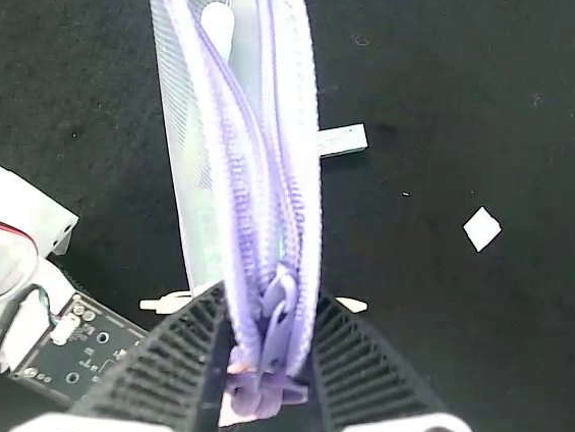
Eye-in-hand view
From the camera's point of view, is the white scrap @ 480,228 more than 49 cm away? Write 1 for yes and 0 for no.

0

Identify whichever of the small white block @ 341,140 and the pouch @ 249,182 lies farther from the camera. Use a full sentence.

Of the small white block @ 341,140 and the pouch @ 249,182, the camera is farther from the small white block.

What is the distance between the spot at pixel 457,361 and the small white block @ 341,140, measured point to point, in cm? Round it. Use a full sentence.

The straight-line distance between the spot at pixel 457,361 and the small white block @ 341,140 is 16 cm.

